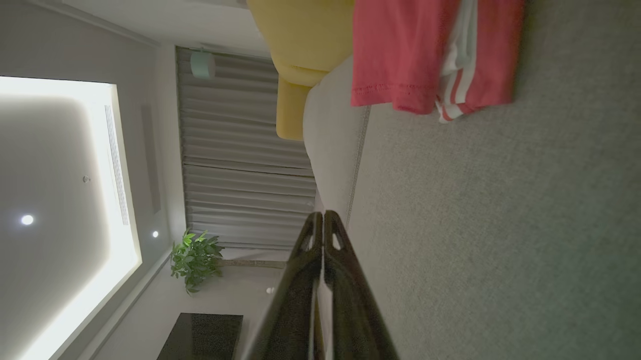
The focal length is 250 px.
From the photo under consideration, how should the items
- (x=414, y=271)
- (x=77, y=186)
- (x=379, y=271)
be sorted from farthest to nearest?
(x=77, y=186) > (x=379, y=271) > (x=414, y=271)

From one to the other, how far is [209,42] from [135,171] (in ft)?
5.966

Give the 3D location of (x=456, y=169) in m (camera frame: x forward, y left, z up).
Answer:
(0.165, -0.091, 0.021)

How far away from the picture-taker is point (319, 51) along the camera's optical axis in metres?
0.905

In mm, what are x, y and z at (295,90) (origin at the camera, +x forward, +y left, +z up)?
(2595, 269, 1162)

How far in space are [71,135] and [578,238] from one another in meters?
3.100

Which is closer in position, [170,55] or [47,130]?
[47,130]

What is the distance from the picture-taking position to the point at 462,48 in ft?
0.449

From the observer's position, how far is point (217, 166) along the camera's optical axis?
3.735m

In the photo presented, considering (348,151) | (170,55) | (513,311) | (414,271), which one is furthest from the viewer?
(170,55)

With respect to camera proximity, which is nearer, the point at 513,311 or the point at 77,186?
the point at 513,311

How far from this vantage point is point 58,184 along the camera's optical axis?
79.90 inches

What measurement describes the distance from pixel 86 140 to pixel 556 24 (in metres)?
3.197

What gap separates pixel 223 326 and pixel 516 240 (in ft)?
10.255

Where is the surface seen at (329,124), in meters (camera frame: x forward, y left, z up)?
(0.811, -0.027, 0.250)

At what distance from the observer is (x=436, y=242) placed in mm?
180

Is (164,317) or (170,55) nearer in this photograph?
(164,317)

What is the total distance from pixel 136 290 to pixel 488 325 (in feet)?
13.155

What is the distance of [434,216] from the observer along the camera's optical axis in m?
0.184

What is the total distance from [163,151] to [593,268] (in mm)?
4268

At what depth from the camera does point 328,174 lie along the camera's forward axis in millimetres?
769

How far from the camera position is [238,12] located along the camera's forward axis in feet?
5.102

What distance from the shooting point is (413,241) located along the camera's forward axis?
0.209 m
